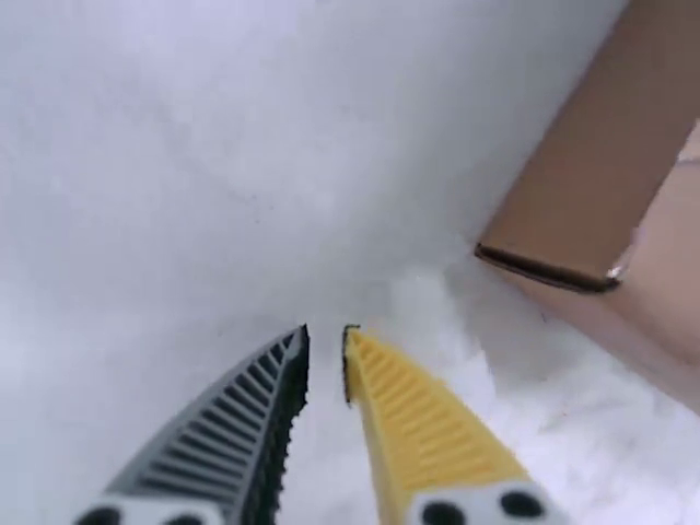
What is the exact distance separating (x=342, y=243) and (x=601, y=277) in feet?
0.22

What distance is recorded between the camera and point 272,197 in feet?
0.45

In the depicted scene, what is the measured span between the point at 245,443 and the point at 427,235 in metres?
0.08

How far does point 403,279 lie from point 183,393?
71 mm

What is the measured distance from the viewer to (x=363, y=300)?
0.485ft

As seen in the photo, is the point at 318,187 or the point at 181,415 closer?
the point at 181,415

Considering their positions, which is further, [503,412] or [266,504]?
[503,412]

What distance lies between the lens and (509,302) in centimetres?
16.0

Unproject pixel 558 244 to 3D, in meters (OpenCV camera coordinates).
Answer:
(0.051, -0.005, 0.121)

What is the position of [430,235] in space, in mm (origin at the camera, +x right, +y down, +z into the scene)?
(24, -9, 150)

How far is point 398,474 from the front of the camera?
3.28 inches

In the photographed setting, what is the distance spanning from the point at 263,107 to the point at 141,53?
0.03 m

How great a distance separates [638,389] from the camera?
0.579 feet

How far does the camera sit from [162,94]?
127 mm

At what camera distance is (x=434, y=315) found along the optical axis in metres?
0.15

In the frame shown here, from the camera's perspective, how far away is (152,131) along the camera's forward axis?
127 mm

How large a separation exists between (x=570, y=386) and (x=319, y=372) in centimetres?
8.8

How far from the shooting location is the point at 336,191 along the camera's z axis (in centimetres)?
14.2

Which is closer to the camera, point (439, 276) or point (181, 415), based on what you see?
point (181, 415)

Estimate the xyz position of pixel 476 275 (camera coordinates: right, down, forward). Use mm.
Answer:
(40, 3, 156)
